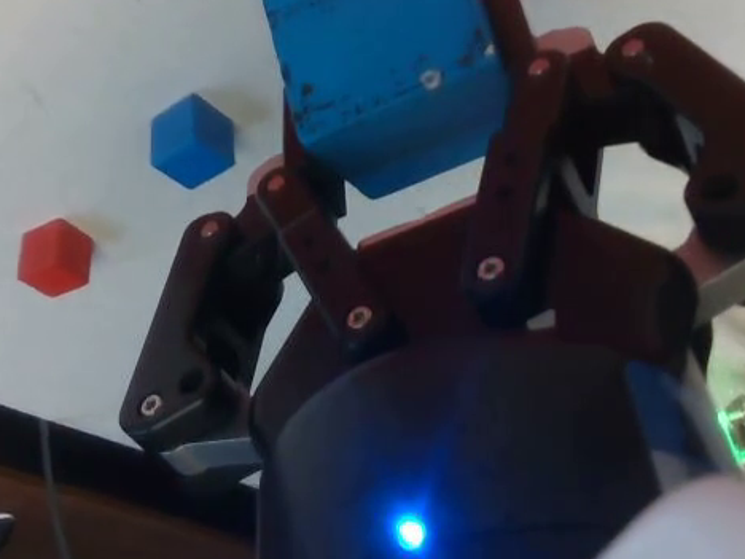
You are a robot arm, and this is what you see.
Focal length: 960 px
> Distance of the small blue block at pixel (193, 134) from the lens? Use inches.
17.5 inches
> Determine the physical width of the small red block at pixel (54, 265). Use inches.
1.5 inches
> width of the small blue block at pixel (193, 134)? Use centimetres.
4.4 centimetres
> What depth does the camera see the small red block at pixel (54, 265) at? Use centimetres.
52.4 centimetres
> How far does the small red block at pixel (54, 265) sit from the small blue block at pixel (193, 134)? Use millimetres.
132 millimetres
